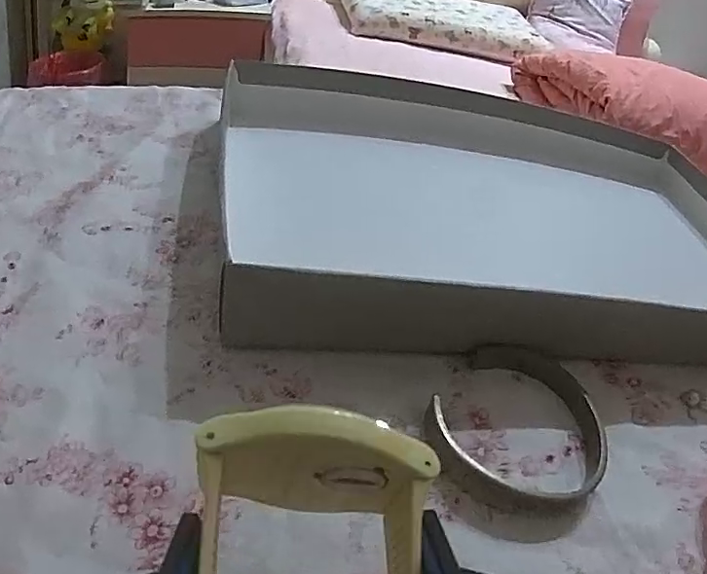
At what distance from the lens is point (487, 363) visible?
211 mm

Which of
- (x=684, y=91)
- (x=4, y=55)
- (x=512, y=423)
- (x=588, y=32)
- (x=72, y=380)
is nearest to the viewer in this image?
(x=72, y=380)

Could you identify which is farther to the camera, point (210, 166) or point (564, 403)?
point (210, 166)

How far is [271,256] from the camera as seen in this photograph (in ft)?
0.78

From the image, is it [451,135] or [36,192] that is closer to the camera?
[36,192]

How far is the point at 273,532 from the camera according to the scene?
145 mm

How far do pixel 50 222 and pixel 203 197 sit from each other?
0.07m

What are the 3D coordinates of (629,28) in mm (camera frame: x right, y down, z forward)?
(1112, -1080, 2081)

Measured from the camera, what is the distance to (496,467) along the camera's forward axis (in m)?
0.18

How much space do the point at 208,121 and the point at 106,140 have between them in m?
0.06

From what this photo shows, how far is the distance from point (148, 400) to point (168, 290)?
0.173 ft

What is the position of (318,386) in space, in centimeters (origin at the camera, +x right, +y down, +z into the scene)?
(-1.1, 3.2, 18.9)

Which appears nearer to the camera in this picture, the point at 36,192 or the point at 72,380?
the point at 72,380

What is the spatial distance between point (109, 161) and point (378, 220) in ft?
0.45

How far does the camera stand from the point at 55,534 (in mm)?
130

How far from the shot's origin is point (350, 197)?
28.8 centimetres

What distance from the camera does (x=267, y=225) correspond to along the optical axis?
255 mm

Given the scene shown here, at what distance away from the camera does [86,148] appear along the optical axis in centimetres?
29.1

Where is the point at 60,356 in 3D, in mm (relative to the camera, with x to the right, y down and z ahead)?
(-95, 20, 177)

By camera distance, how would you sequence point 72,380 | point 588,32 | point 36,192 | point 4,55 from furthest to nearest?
point 588,32
point 4,55
point 36,192
point 72,380

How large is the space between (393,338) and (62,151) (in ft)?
0.68

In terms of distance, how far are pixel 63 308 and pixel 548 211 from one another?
252mm

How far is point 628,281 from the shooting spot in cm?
28.3
